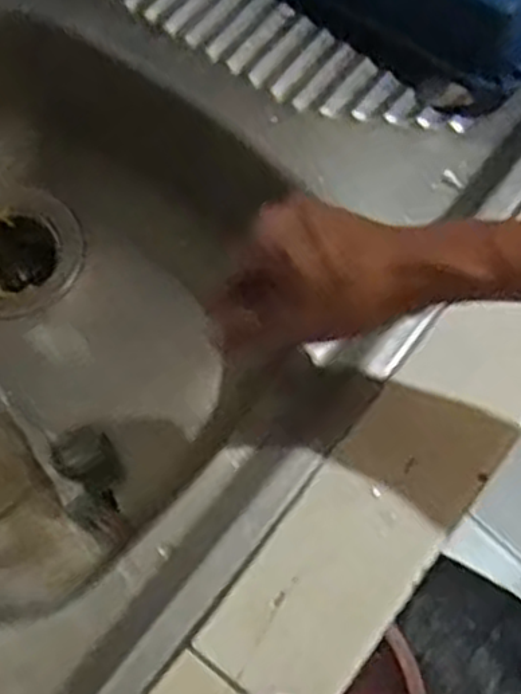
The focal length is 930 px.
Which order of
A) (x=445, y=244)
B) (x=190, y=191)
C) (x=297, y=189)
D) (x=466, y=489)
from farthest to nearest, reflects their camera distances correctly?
(x=190, y=191), (x=297, y=189), (x=466, y=489), (x=445, y=244)

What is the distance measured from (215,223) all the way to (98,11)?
0.162 m

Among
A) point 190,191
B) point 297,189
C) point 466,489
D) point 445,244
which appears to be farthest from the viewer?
point 190,191

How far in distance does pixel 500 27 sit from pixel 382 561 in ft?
1.067

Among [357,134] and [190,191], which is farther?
[190,191]

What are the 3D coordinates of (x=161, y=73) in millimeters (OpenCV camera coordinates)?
(-65, -180, 620)

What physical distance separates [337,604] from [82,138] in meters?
0.410

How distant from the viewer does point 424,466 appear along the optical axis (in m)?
0.490

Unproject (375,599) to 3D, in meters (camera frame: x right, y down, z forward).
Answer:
(0.056, 0.124, 0.453)

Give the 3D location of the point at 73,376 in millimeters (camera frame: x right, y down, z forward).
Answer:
(-138, 22, 685)

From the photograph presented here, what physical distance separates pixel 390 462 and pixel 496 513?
91.6cm

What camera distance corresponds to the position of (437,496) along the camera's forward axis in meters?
0.484

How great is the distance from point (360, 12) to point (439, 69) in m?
0.066

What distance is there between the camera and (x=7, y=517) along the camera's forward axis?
23.68 inches

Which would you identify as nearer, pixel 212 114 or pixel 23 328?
pixel 212 114

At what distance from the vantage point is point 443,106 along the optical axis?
0.599 m

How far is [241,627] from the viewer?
0.452m

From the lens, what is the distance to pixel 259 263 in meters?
0.442

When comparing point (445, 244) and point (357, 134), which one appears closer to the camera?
point (445, 244)

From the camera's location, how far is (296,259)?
41.7 centimetres

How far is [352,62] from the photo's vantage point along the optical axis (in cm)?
61.7

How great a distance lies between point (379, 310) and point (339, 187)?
0.189 meters

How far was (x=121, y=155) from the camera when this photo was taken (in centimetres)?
68.6
